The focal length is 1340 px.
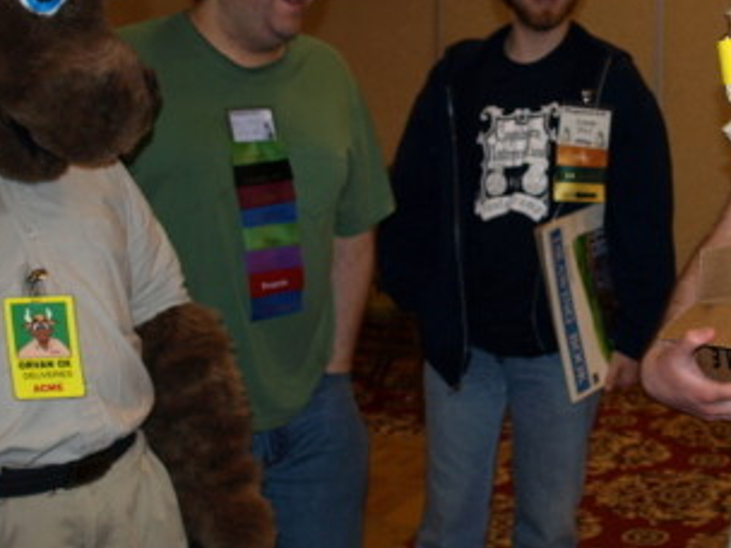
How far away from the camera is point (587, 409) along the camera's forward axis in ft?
9.97

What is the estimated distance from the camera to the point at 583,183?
3.07 meters

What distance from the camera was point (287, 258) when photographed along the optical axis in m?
2.52

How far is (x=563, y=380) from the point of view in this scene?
9.87 feet

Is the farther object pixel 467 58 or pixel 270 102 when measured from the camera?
pixel 467 58

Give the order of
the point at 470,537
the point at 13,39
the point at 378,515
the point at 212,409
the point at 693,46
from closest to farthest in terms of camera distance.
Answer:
the point at 13,39
the point at 212,409
the point at 470,537
the point at 378,515
the point at 693,46

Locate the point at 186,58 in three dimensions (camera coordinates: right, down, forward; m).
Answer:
(-0.33, -0.40, 2.51)

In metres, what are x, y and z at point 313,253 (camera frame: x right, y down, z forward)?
(-0.10, -0.04, 2.57)

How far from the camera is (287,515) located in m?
2.61

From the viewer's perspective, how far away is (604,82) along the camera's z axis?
3.09 m

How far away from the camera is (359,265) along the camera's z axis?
2786 millimetres

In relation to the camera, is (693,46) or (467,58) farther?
(693,46)

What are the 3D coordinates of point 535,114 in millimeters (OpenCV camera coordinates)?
(394, -372, 3086)

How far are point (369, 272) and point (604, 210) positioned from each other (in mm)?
668

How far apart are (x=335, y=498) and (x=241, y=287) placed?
0.46 metres

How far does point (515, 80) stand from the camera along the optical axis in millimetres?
3146

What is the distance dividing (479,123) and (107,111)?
58.7 inches

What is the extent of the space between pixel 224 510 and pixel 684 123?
5.88m

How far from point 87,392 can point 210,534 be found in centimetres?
38

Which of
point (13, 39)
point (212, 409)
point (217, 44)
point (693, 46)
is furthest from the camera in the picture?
point (693, 46)

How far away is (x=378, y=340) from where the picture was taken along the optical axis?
7255 mm

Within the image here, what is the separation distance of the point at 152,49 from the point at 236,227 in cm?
37

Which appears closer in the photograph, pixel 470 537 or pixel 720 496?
pixel 470 537
